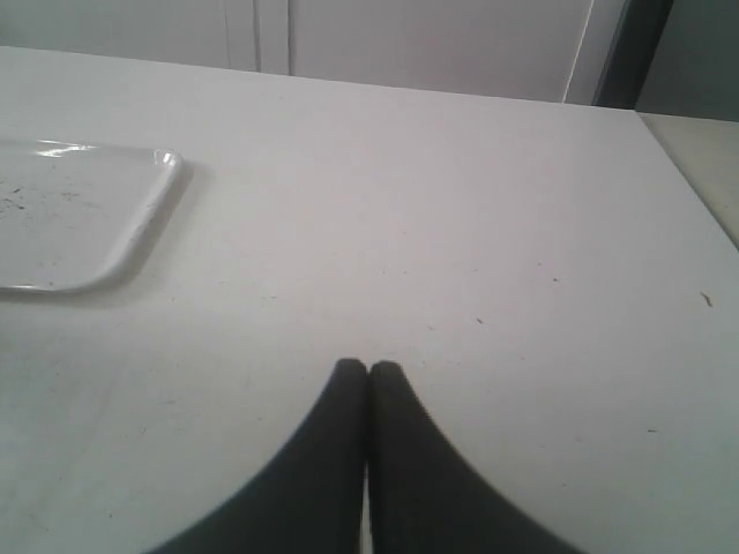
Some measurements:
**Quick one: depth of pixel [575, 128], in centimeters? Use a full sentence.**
Pixel [575, 128] is at a depth of 63.3 centimeters.

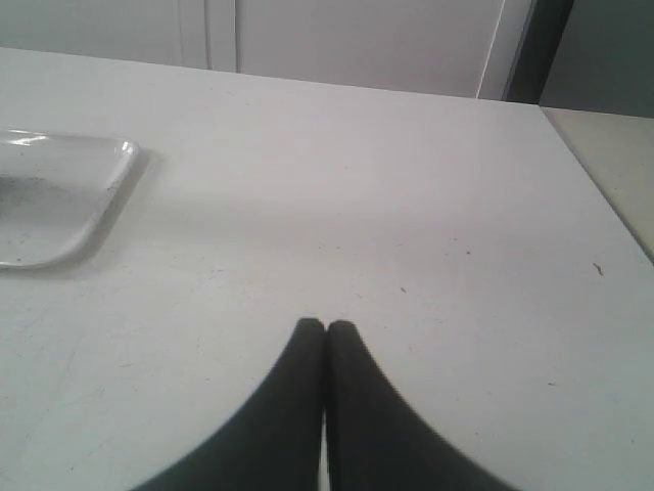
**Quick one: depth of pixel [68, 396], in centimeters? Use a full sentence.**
Pixel [68, 396] is at a depth of 27.6 centimeters.

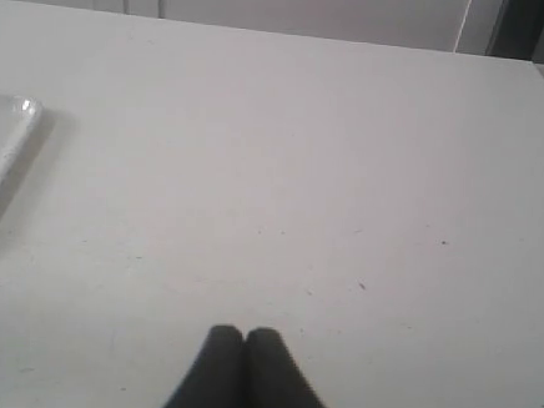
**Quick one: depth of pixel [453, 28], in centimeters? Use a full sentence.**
Pixel [453, 28] is at a depth of 111.5 centimeters.

